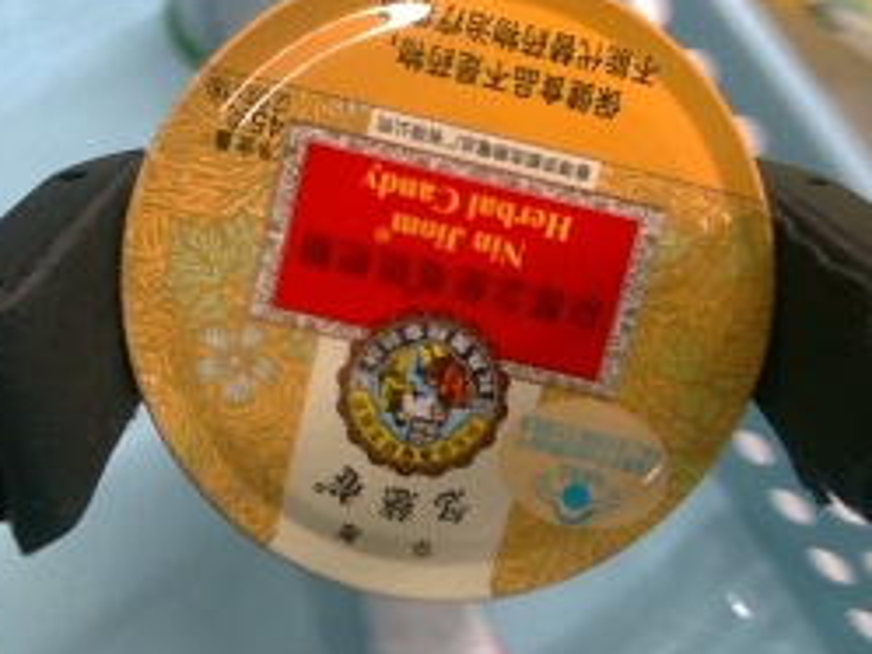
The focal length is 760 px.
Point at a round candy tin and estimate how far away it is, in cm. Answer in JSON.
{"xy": [450, 239], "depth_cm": 7.9}
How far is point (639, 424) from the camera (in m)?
0.082
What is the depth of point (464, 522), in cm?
8.3
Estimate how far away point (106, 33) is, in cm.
19.3
